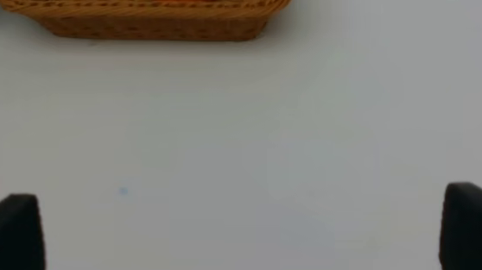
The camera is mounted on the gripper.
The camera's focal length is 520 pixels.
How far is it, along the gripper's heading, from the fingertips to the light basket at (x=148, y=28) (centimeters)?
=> Approximately 40.5 centimetres
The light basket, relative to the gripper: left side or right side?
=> Left
